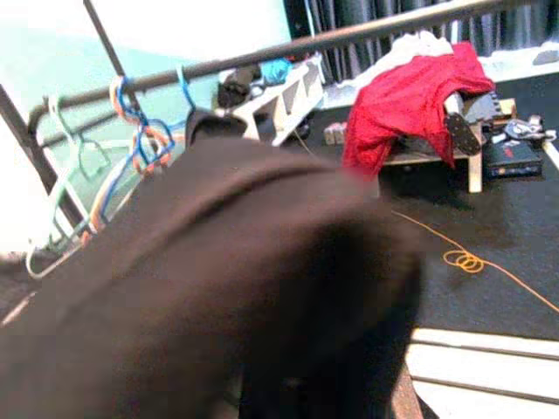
Estimate depth: the surface at (x=449, y=139). I need it in millimeters.
1305

From the camera, how far is the surface at (x=541, y=403) in millimeters?
845

Compute the depth of the surface at (x=415, y=121) in camera coordinates. I need it in millimeters.
1379

Is the surface at (x=138, y=138) nearer than 800 millimetres to the camera or not? Return a boolean.
true

which is nearer, the surface at (x=252, y=330) or the surface at (x=523, y=310)
surface at (x=252, y=330)

Is the surface at (x=155, y=388) at less than 50 millimetres from the camera? Return a boolean.
false

